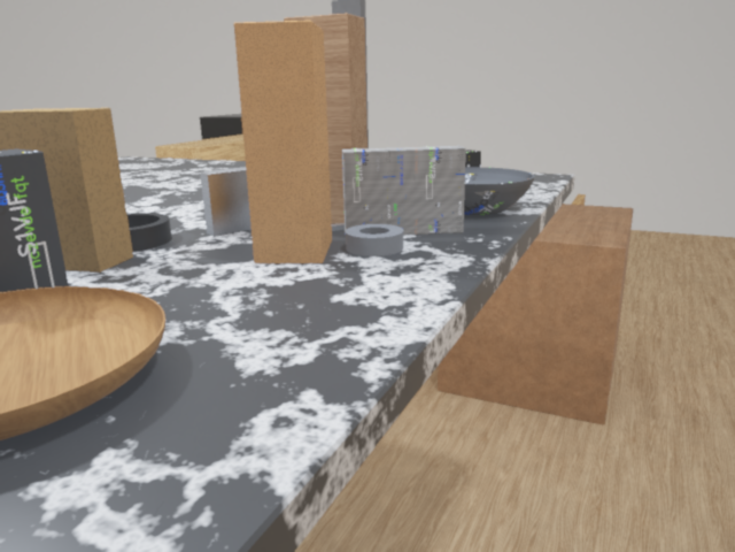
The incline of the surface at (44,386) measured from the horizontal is 0°.
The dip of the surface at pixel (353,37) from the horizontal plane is 90°.
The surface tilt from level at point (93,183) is 90°.
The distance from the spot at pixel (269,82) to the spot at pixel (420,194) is 8.5 inches.
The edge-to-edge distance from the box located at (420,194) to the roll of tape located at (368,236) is 0.7 inches.
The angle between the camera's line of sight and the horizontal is 18°.
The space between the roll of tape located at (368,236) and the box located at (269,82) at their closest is 0.7 inches.
